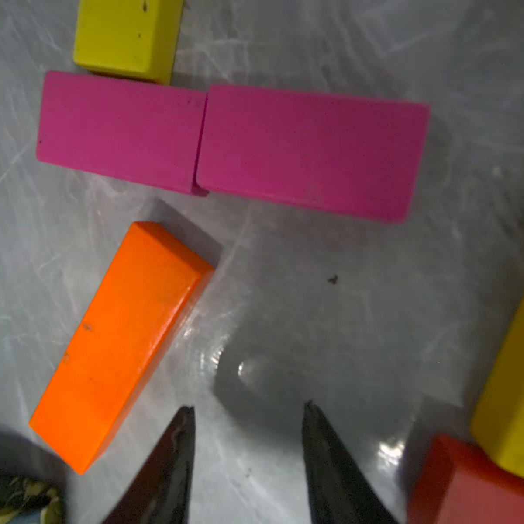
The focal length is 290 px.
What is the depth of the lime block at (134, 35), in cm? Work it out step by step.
Real size ≈ 3.2 cm
Edge pixels: (76, 26), (177, 43)
Size in pixels = √((177 - 76)² + (43 - 26)²) = 102 px
Depth = focal length × real size / size in pixels = 290 × 3.2 / 102 = 9.1 cm
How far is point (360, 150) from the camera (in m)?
0.08
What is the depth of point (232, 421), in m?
0.11
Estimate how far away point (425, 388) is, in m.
0.09
